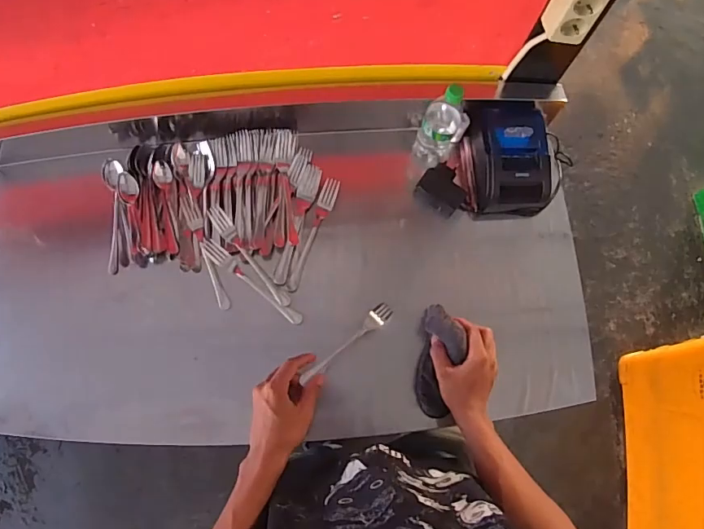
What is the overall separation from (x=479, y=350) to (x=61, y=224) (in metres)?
0.663

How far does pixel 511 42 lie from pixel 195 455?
1.259 m

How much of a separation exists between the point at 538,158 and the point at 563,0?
10.23 inches

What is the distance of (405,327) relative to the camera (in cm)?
70.9

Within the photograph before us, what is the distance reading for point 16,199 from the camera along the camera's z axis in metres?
0.713

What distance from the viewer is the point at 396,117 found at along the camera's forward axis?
0.840m

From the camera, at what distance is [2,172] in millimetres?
729

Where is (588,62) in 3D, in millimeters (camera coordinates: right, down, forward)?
(1019, -850, 1835)

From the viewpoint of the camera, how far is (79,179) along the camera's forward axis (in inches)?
28.12

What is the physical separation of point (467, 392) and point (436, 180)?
31.9cm

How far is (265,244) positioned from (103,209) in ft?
0.881

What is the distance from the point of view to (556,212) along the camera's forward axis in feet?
2.545

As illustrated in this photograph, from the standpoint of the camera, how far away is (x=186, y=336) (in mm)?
693

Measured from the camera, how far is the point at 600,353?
5.156ft

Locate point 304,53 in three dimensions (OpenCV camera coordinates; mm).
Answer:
(-67, -296, 657)

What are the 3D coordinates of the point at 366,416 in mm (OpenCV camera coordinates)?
(20, 206, 658)

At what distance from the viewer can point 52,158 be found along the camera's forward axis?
0.730 m
